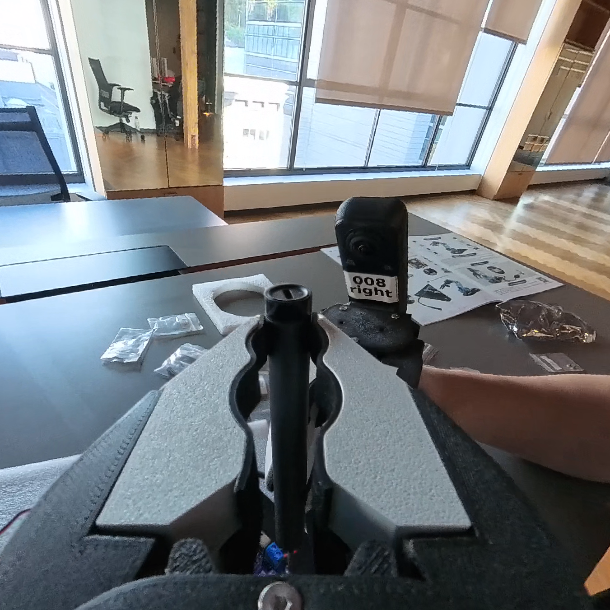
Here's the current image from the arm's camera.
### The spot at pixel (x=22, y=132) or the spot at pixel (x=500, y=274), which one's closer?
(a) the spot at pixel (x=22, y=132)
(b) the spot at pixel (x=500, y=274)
(b) the spot at pixel (x=500, y=274)

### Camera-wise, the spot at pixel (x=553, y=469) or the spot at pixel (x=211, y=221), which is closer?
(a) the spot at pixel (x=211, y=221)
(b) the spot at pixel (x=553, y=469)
(b) the spot at pixel (x=553, y=469)

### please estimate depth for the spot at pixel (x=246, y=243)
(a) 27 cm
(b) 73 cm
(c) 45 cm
(b) 73 cm

